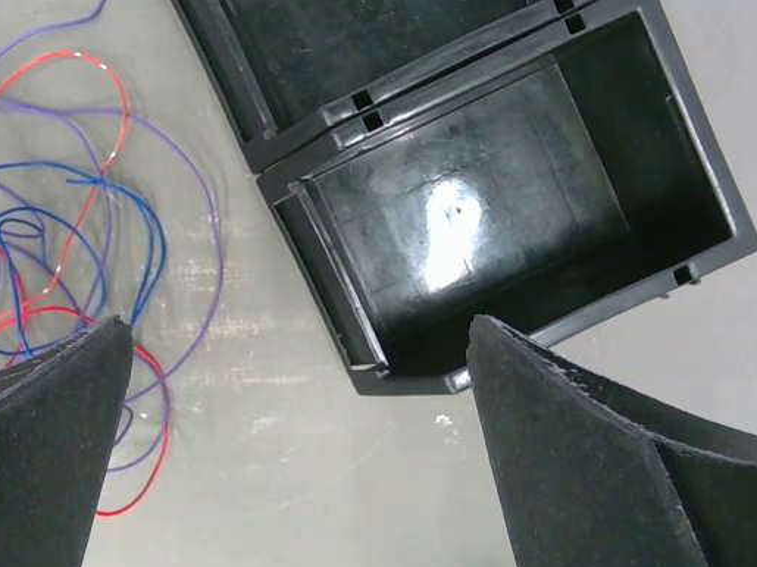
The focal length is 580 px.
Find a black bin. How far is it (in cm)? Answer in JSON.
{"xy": [543, 190], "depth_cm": 30.7}
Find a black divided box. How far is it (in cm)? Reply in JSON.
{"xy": [468, 116], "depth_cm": 30.5}
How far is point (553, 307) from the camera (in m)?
0.251
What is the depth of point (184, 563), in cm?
32.6
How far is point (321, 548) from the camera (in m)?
0.324
